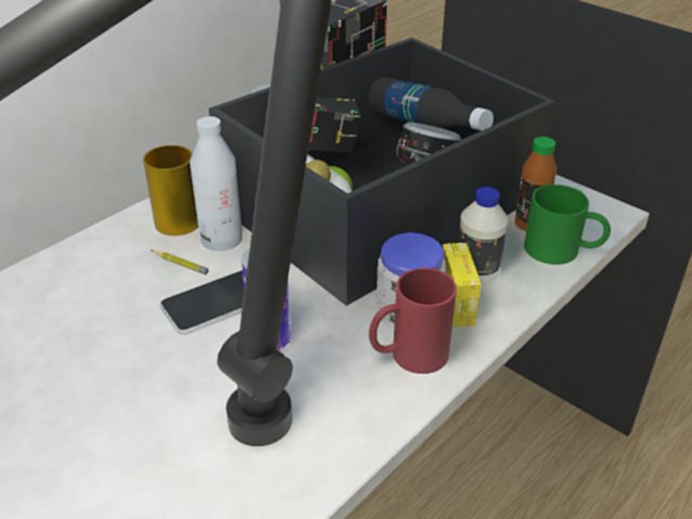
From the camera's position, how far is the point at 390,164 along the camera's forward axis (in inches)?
52.74

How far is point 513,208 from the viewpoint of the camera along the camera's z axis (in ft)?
4.039

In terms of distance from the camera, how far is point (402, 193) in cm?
102.5

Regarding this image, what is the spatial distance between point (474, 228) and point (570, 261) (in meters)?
0.181

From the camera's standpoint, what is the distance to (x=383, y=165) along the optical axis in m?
1.337

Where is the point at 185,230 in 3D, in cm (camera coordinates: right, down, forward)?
(-23.5, -4.2, 118.3)

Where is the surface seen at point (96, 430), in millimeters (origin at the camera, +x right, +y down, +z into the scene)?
(-276, 190, 898)

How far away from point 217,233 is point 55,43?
1.826 ft

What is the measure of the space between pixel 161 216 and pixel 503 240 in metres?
0.487

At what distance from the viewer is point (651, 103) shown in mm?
1450

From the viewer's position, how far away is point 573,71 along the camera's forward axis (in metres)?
1.530

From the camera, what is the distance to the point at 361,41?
4.339 ft

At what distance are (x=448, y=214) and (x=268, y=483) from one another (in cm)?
46.4

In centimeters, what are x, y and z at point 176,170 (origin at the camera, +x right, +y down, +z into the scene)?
(-23.4, -12.3, 112.0)

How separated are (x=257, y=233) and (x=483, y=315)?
0.406m

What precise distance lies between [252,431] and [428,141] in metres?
0.486

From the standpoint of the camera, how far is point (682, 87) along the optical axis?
1.396m

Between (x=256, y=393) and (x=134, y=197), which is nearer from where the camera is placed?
(x=256, y=393)

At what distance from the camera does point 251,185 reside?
1.132 metres

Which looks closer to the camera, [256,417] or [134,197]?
[256,417]
